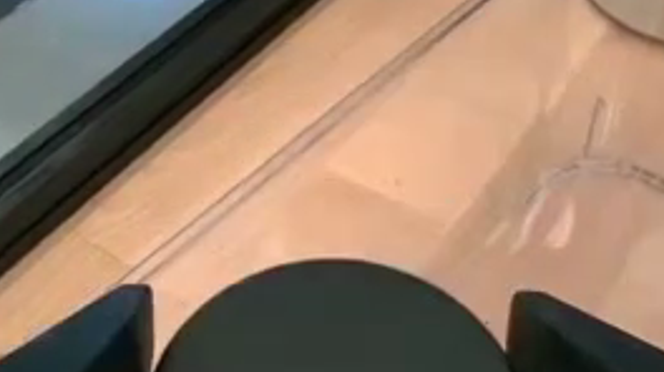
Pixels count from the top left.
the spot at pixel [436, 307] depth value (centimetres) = 11
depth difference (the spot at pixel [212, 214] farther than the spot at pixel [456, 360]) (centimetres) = 15
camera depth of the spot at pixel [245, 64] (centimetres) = 30
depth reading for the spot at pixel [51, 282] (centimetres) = 23
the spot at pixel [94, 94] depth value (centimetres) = 27
